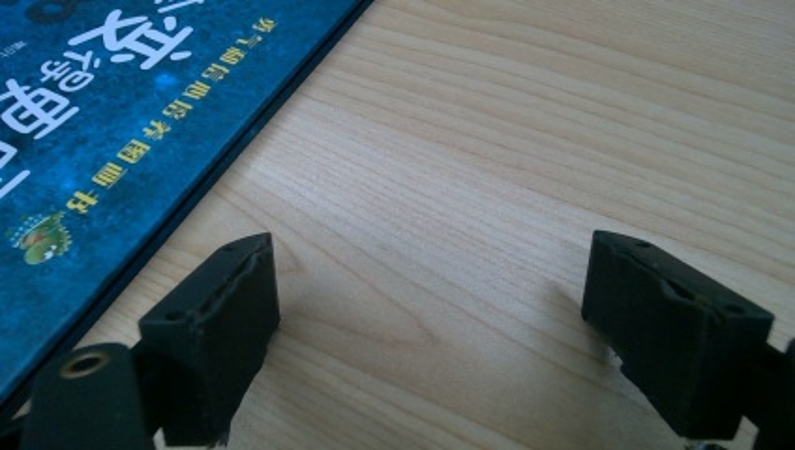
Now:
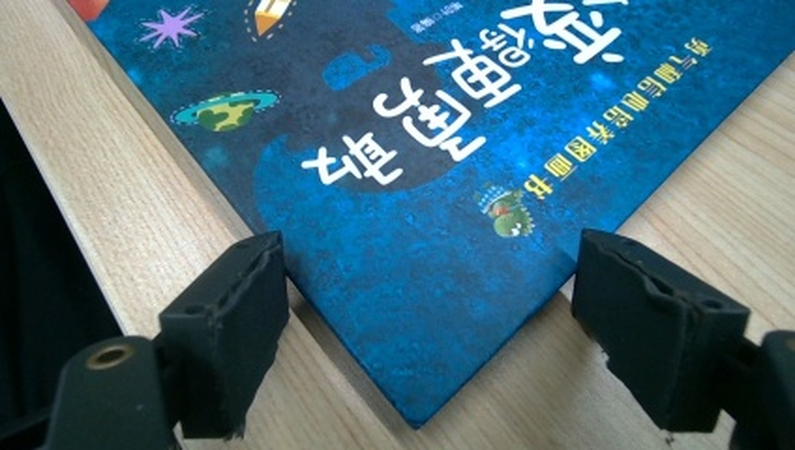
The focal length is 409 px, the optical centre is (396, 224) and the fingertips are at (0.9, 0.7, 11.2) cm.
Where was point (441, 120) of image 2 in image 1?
out of view
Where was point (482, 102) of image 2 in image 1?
[33, 134]
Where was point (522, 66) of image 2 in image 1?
[83, 87]
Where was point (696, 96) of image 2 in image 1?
[257, 69]
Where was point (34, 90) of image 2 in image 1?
out of view
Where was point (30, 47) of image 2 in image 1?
out of view
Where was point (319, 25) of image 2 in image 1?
out of view
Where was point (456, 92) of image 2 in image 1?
[4, 133]
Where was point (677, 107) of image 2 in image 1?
[237, 84]
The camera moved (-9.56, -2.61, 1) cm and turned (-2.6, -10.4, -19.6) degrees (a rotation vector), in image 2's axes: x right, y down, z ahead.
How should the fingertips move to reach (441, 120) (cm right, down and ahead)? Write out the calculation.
In image 1: out of view, so can't triangulate
Estimated depth ≈ 12.3 cm
Right of the camera = (x − centre x) × depth / focal length = (441 − 396) × 12.3 / 409 = 1.4 cm
Down from the camera = (y − centre y) × depth / focal length = (120 − 224) × 12.3 / 409 = -3.1 cm
Offset = (right, down, depth) − fingertips = (1.4, -3.1, 12.3) − (0.9, 0.7, 11.2) = (0.5, -3.8, 1.1) cm
Is that point where the fingertips would close? no
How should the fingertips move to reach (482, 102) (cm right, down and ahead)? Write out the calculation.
In image 1: (33, 134)
Lens distortion: small
Without the rotation = (33, 134) rotated by (2.6, 10.4, 19.6) degrees = (189, 33)
Shift in x = 189 − 482 = -293 px
Pixels from centre = 189 − 396 = -207 px
Depth = (focal length × move right − pixels from centre × move ahead) / shift = (409 × (-9.56) − (-207) × 1) / (-293) = (-3910.04 − (-207)) / (-293) = -3703.04 / (-293) = 12.6 cm
Right of the camera = (x − centre x) × depth / focal length = (482 − 396) × 12.6 / 409 = 2.6 cm
Down from the camera = (y − centre y) × depth / focal length = (102 − 224) × 12.6 / 409 = -3.8 cm
Offset = (right, down, depth) − fingertips = (2.6, -3.8, 12.6) − (0.9, 0.7, 11.2) = (1.7, -4.5, 1.4) cm
Is that point where the fingertips would close? no
